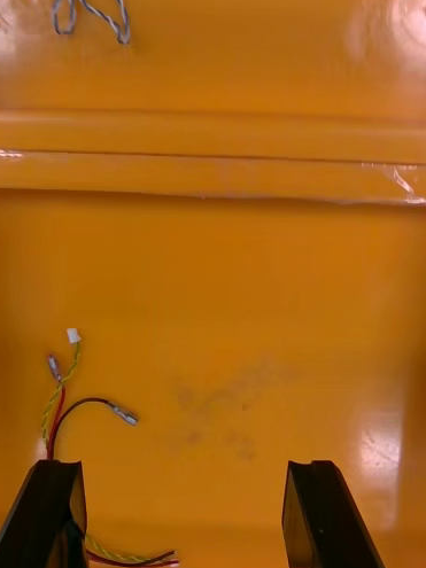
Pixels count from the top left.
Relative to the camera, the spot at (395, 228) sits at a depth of 25.7 cm.
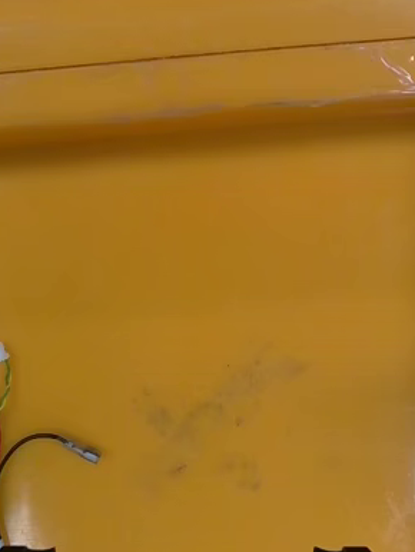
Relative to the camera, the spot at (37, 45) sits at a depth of 16.5 cm.
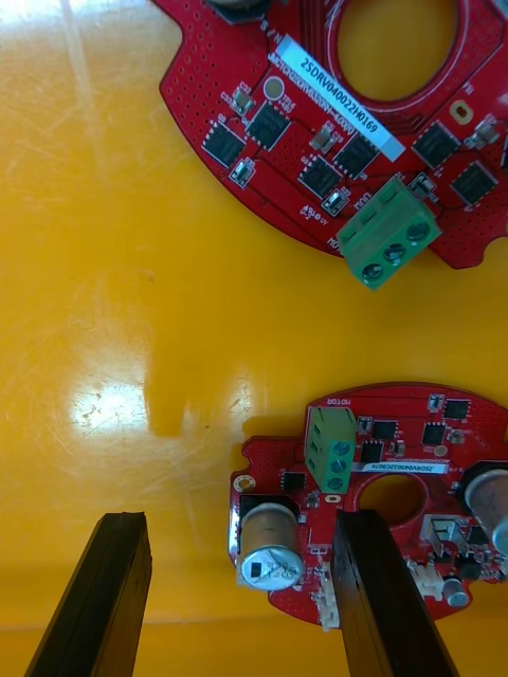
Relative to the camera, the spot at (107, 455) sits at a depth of 12.1 cm.
